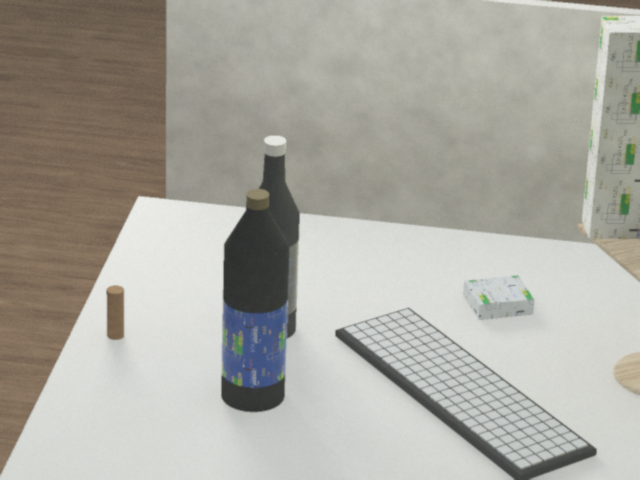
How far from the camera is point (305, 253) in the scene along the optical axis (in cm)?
369.3

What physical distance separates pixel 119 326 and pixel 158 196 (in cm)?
236.6

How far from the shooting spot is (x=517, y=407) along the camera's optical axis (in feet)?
10.807

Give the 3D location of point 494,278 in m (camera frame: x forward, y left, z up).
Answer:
(3.590, -0.259, -0.057)

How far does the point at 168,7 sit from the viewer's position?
155.92 inches

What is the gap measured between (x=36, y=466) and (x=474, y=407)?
0.599m

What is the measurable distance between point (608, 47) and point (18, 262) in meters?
2.572

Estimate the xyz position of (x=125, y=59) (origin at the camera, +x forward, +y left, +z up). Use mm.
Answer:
(6485, 521, 483)

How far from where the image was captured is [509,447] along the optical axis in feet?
10.534

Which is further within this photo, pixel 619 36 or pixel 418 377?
pixel 418 377

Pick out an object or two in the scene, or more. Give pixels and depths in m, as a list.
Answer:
- box (498, 297): 3.540 m
- bottle (254, 309): 3.215 m

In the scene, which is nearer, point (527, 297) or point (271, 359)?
point (271, 359)

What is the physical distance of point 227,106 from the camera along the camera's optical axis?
4.028 meters

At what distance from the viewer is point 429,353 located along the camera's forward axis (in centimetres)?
341.2

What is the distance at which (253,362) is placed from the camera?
3.254 meters

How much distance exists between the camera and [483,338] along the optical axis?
11.440ft

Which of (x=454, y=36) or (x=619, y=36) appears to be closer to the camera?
(x=619, y=36)

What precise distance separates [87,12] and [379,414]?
364.0cm
